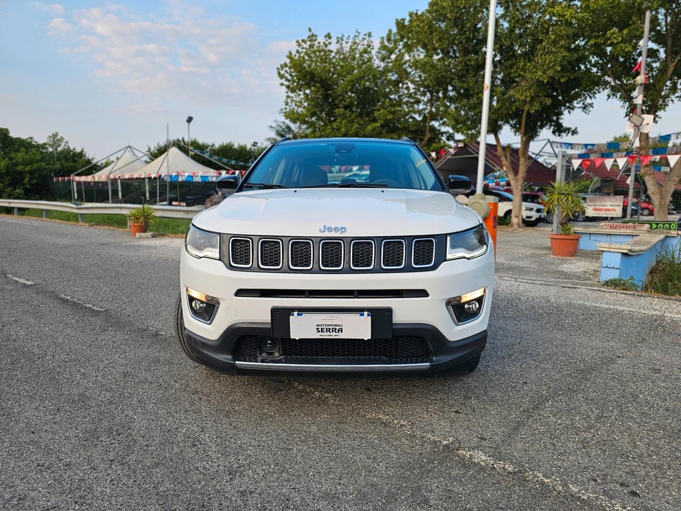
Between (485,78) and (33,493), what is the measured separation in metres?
11.7

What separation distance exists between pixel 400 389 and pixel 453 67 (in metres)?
14.5

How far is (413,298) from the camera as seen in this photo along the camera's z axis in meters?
2.30

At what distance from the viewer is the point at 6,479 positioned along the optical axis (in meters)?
2.02

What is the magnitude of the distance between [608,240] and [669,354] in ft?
20.3

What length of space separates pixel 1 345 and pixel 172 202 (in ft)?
71.4

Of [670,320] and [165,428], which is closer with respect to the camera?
[165,428]

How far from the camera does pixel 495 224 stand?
254 inches

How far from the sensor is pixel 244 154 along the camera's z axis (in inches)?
2066

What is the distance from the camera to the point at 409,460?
7.18 ft

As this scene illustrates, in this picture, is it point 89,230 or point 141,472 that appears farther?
point 89,230

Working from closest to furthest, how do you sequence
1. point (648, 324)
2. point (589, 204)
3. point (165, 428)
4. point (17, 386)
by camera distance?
point (165, 428) → point (17, 386) → point (648, 324) → point (589, 204)

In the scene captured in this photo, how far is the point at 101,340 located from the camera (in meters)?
3.85

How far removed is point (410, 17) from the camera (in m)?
18.0

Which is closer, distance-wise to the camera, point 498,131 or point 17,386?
point 17,386

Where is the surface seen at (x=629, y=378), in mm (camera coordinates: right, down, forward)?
(1944, 824, 3164)

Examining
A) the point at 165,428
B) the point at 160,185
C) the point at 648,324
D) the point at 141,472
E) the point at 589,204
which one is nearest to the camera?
the point at 141,472

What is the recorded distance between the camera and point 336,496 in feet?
6.34

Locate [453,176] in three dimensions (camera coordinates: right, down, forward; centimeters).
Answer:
(89, -62, 371)

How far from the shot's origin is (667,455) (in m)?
2.25

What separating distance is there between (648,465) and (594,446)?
0.74ft

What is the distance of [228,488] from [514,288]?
4.86 meters

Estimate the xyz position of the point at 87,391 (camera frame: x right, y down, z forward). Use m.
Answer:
(-1.56, 0.84, 2.90)
